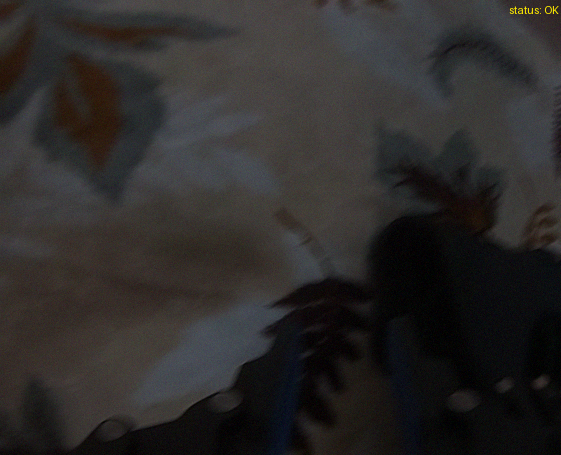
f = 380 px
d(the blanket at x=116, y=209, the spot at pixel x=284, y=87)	10.4 centimetres
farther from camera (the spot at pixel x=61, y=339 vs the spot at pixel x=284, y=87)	the spot at pixel x=284, y=87
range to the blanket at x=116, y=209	14.0 centimetres
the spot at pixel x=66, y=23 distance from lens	13.5 centimetres
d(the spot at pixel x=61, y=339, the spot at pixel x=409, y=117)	23.4 centimetres
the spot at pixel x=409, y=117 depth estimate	23.6 centimetres
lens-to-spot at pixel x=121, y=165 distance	14.3 centimetres
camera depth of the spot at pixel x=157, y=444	7.2 centimetres
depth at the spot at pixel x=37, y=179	12.6 centimetres
